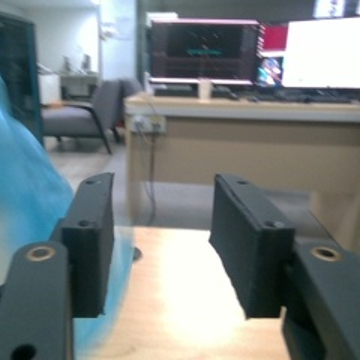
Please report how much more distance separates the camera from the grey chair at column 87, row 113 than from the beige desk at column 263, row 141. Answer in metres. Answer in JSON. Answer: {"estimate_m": 1.65}
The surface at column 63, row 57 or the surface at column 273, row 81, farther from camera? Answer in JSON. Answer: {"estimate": "surface at column 63, row 57"}
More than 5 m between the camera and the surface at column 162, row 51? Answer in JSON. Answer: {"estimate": false}
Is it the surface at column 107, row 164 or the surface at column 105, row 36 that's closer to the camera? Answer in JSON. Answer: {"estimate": "surface at column 107, row 164"}
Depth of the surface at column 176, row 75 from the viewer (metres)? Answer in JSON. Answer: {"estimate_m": 1.91}
